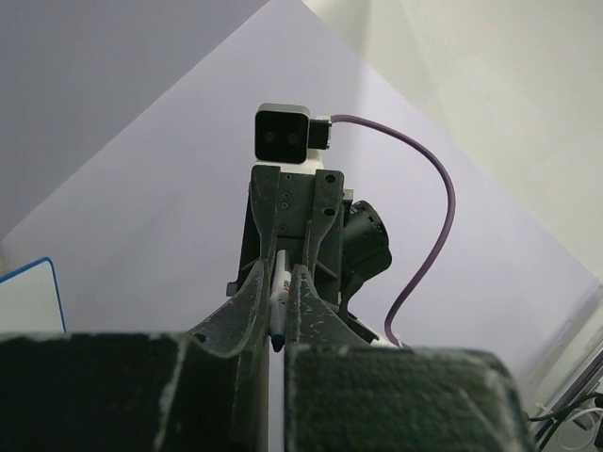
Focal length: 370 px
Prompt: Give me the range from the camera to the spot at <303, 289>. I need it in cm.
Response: around 11.2 cm

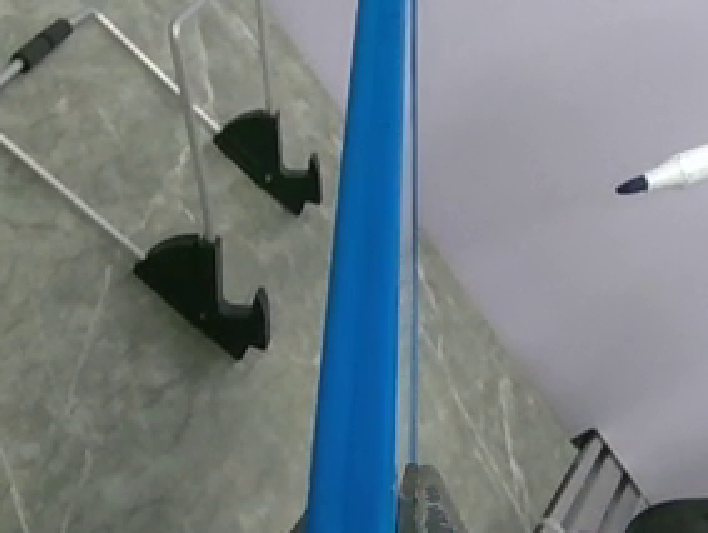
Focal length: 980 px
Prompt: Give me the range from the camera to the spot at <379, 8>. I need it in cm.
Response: around 11.7 cm

